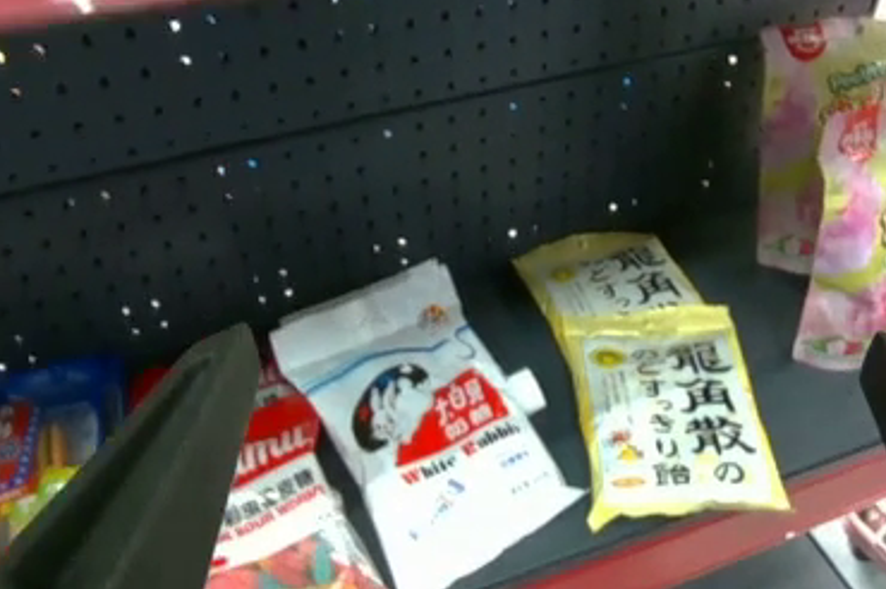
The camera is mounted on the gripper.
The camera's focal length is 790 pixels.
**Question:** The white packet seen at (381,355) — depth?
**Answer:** About 55.8 centimeters.

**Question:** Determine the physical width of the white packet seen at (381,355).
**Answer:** About 12.2 centimeters.

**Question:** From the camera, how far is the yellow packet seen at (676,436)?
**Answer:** About 54.2 centimeters.

